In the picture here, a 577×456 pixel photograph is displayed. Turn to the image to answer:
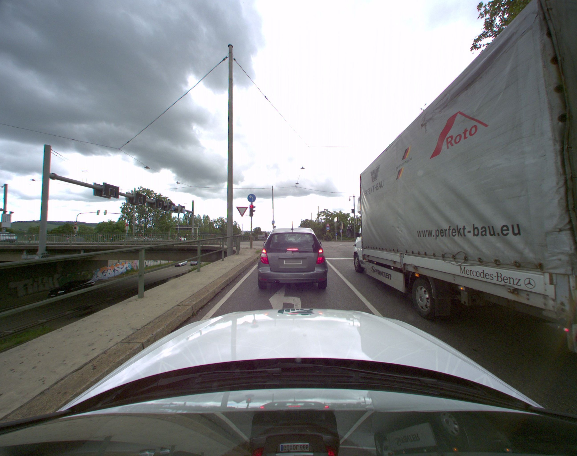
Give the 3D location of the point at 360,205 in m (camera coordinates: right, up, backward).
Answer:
(2.17, 0.66, -6.89)

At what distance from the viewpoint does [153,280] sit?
36684mm

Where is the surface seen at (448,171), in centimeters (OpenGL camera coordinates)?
(197, 69, -273)

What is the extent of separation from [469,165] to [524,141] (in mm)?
611

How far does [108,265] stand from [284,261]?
162 ft

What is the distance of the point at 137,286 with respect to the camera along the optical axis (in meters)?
32.8

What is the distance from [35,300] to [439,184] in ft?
136

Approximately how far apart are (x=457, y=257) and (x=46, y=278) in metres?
45.3

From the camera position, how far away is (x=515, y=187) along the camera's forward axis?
1904 millimetres

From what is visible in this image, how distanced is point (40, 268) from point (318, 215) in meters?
62.4

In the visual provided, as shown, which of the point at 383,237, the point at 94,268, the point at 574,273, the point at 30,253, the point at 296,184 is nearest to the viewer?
the point at 574,273

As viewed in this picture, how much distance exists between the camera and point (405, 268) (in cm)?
391

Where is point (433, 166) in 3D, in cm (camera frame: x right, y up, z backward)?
(199, 84, -305)

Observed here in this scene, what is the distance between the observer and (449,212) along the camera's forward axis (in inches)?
107

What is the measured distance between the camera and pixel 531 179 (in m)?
1.76

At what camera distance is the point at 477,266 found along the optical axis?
7.63ft

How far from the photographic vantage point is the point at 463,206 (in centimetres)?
253

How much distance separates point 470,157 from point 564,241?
1188 millimetres

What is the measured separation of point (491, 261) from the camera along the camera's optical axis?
7.00 ft

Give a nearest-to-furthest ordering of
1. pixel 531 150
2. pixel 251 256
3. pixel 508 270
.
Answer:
pixel 531 150
pixel 508 270
pixel 251 256

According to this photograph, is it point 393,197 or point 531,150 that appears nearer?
point 531,150

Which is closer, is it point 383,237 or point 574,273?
point 574,273
